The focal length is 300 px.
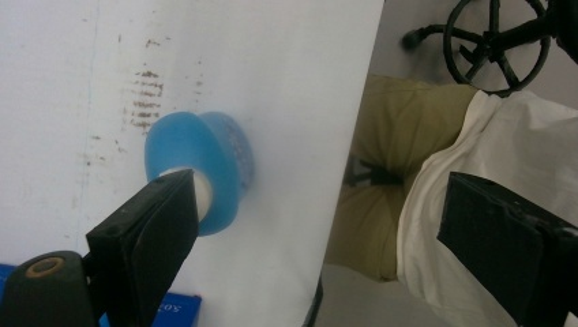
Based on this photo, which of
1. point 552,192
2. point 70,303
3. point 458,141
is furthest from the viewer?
point 458,141

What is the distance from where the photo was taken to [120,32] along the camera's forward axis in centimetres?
31.9

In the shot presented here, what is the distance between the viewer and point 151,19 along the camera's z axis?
31.9cm

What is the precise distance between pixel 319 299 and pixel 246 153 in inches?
8.54

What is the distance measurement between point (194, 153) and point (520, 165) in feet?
1.280

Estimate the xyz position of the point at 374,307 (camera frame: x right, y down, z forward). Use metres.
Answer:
(0.305, 0.515, 1.059)

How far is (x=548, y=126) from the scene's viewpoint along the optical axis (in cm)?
35.7

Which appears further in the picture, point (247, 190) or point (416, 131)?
point (416, 131)

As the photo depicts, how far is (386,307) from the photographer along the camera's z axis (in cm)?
106.3

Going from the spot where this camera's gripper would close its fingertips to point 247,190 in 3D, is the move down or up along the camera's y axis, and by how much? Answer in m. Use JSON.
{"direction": "down", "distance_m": 0.024}

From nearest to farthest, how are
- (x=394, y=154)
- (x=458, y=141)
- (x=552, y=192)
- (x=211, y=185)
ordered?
(x=211, y=185), (x=552, y=192), (x=458, y=141), (x=394, y=154)

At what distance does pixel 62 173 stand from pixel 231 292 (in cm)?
24.4

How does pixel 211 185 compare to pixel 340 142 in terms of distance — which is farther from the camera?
pixel 340 142

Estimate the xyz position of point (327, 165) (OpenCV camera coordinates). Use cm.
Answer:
(4.6, 0.2, 35.5)

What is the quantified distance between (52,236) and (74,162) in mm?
95

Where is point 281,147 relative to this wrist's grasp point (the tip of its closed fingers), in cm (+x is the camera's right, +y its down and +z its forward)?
(-1.9, -2.6, 23.5)

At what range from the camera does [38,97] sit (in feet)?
1.067

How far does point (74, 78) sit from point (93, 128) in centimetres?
5.8

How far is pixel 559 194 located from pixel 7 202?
24.20 inches

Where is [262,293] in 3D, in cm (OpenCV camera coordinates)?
(-3.4, 16.5, 37.5)

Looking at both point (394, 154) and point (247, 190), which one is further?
point (394, 154)

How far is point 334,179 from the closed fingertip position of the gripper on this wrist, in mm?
249

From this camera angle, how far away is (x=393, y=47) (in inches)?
37.75

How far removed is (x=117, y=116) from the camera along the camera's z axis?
33.2 cm

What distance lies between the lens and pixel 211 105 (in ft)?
1.104

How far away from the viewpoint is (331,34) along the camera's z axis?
1.089 feet

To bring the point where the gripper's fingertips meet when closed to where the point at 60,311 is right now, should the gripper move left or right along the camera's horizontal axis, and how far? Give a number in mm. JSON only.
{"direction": "left", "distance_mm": 48}
